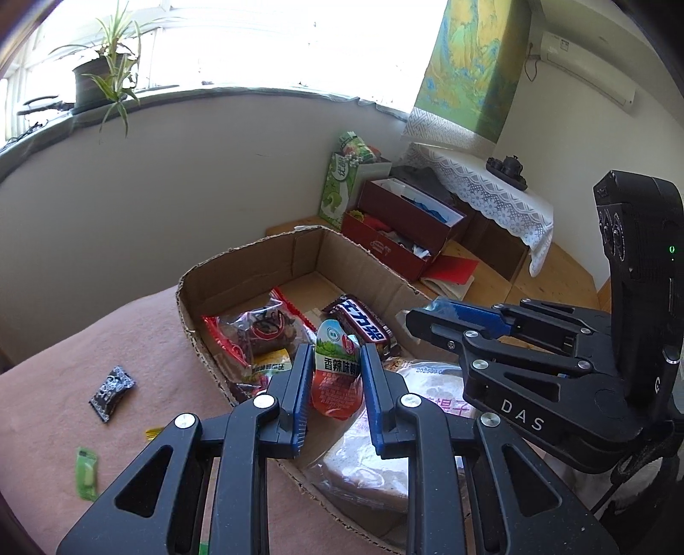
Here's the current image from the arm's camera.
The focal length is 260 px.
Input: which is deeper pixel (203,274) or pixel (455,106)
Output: pixel (455,106)
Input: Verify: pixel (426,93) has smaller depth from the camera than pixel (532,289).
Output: yes
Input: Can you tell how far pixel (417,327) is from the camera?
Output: 154 mm
